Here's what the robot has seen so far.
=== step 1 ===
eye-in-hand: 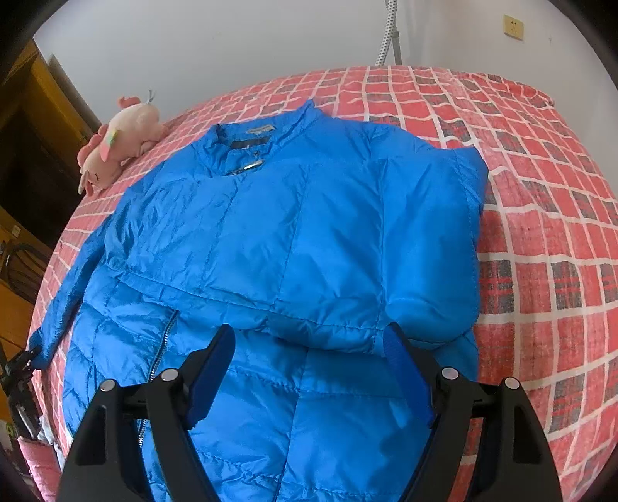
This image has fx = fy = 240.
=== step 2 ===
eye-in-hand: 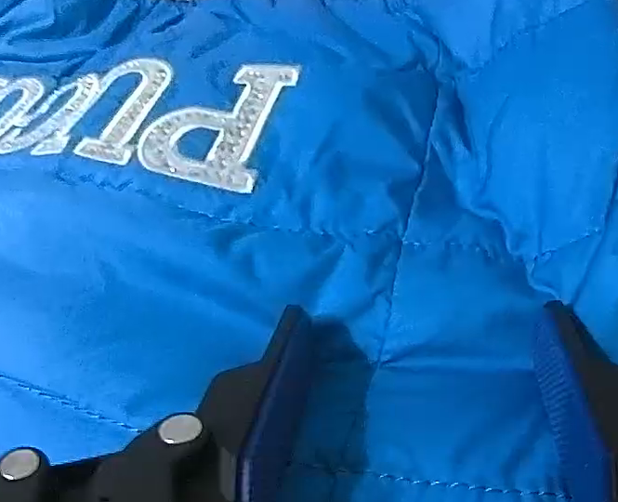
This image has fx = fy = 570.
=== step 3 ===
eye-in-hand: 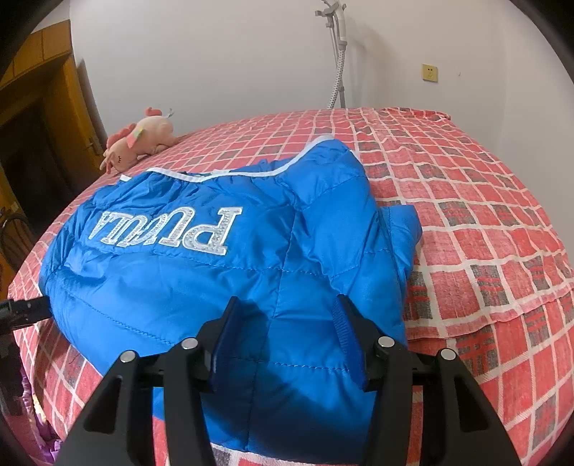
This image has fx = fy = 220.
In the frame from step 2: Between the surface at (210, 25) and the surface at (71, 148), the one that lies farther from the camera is the surface at (210, 25).
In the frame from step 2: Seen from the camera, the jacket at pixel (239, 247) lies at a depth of 139mm.
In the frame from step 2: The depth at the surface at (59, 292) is 136mm.
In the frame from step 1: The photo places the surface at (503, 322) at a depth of 125mm.
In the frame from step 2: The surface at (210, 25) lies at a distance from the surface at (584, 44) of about 142mm.
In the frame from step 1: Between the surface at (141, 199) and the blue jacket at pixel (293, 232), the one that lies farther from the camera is the surface at (141, 199).
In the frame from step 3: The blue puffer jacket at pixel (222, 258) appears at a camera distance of 146mm.
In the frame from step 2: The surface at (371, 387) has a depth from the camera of 118mm.
